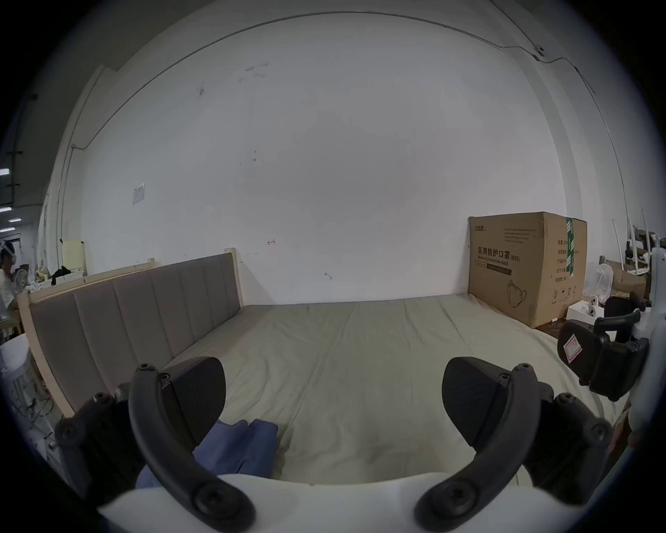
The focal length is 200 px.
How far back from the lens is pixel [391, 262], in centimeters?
Somewhere near 113.0 cm.
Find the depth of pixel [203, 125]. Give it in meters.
1.017 m or so.
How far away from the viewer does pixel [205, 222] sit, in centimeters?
114.3 cm or so.
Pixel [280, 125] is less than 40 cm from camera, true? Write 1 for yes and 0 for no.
0
